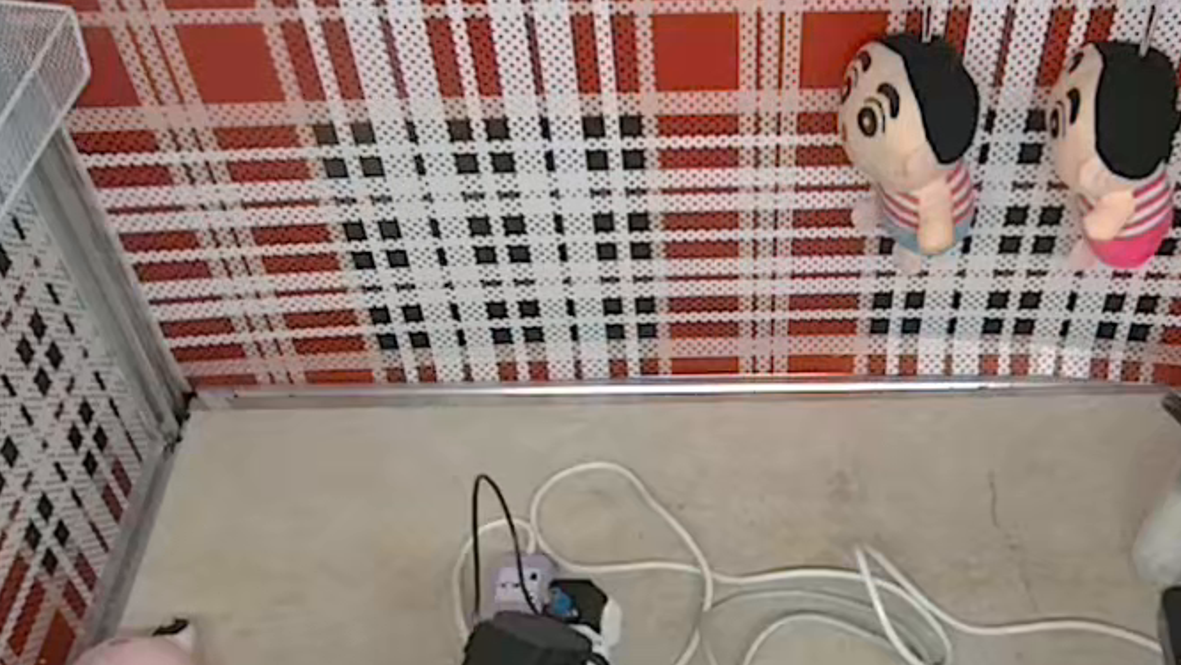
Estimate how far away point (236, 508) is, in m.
1.20
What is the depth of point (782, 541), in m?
1.15
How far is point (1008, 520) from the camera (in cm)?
114.6
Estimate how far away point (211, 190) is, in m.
1.10
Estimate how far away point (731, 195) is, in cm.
113.1
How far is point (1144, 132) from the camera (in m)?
0.95
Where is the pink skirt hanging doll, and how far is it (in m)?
(1114, 123), 0.942 m
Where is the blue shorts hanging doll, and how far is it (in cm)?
(908, 110), 92.6 cm
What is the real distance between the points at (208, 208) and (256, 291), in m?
0.10
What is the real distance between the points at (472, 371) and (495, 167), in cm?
24.4
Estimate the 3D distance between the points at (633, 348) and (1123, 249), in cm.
47.5
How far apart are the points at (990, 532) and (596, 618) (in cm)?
46.5
